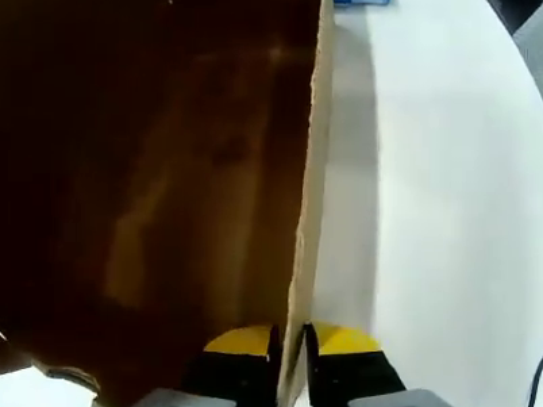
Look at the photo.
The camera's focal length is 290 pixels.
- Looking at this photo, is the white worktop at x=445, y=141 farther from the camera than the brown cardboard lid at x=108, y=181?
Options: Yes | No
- No
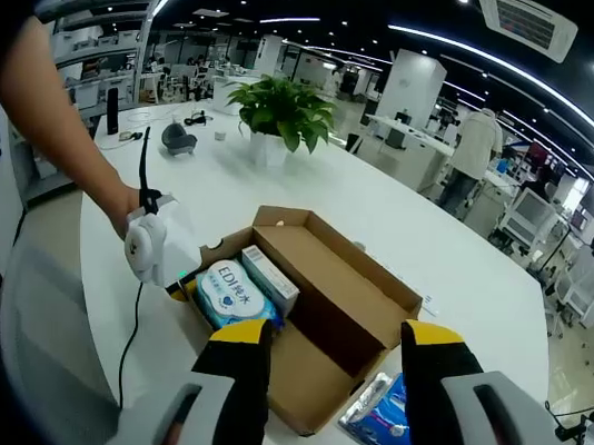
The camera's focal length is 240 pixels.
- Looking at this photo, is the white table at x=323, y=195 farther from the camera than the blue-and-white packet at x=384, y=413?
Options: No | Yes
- Yes
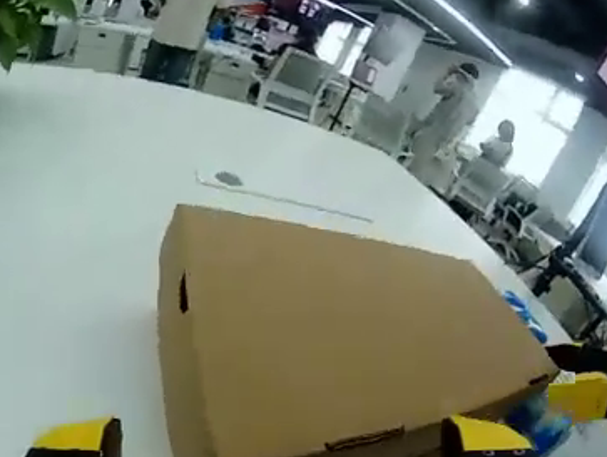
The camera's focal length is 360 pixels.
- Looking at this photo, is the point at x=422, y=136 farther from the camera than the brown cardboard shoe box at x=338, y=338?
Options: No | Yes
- Yes
